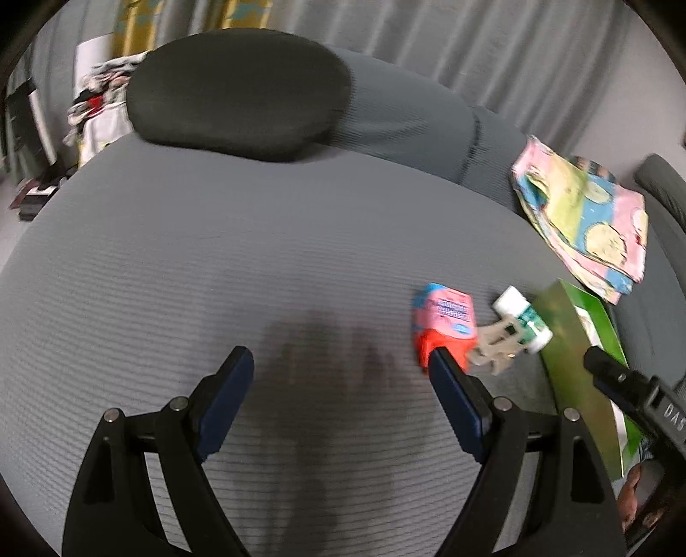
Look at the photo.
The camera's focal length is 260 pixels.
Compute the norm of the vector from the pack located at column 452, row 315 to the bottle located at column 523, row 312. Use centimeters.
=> 12.2 centimetres
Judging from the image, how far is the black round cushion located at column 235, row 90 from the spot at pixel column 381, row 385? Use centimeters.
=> 42.8 centimetres
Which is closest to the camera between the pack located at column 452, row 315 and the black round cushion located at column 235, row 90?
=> the pack
